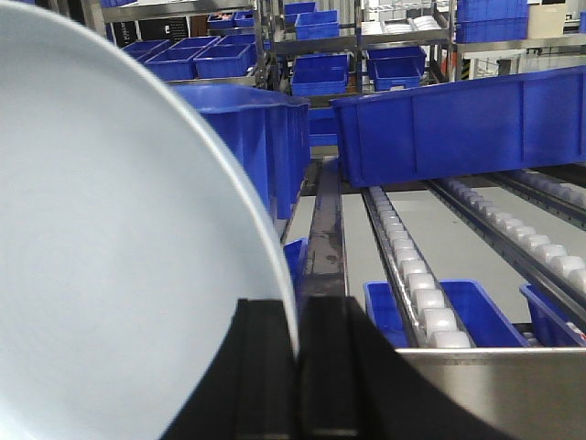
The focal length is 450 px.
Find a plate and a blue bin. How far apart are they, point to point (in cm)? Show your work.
Plate: pixel (137, 234), depth: about 13.7 cm
Blue bin: pixel (501, 123), depth: about 81.4 cm
Offset in the image plane: about 44.8 cm
Depth offset = 81.4 - 13.7 = 67.7 cm
Straight-line distance = sqrt(offset in the image plane^2 + depth offset^2) = sqrt(44.8^2 + 67.7^2) = 81.2 cm
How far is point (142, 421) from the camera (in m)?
0.15
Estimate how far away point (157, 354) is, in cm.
14.7
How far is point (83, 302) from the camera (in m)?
0.15
